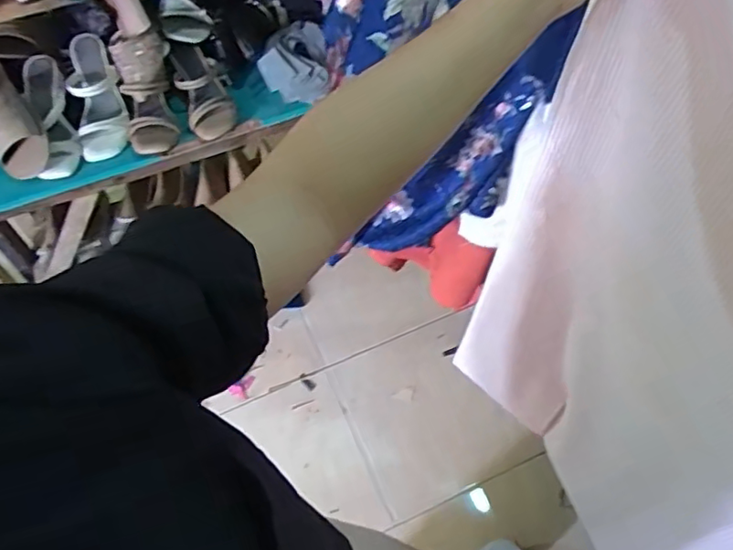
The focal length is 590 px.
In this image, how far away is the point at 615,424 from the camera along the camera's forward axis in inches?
29.99

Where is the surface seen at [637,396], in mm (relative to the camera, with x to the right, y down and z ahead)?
(331, 149, 726)

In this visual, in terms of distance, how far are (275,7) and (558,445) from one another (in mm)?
923

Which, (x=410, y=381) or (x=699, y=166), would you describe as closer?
(x=699, y=166)

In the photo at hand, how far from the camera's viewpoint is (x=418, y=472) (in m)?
1.363

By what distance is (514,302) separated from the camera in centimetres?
81.5

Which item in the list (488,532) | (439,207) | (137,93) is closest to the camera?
(439,207)

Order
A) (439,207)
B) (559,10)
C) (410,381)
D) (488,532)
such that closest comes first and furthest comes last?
(559,10), (439,207), (488,532), (410,381)

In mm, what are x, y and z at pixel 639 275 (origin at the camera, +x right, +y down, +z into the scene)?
(307, 1, 667)

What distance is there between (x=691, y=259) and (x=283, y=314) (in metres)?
1.145

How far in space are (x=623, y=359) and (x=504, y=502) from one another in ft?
2.302

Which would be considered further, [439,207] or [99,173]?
[99,173]

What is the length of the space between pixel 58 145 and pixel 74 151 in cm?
3.2

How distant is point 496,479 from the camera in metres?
1.333

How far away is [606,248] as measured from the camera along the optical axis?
67.8 cm

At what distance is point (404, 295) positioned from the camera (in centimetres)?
160.6

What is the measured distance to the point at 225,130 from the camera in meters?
1.098

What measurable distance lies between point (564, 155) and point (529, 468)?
919mm

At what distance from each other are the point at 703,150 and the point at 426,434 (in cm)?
102.4

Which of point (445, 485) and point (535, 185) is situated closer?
point (535, 185)

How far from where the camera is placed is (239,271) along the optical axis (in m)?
0.308

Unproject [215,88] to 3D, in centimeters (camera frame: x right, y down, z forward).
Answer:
(-28.1, -34.8, 110.5)

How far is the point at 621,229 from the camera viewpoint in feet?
2.133
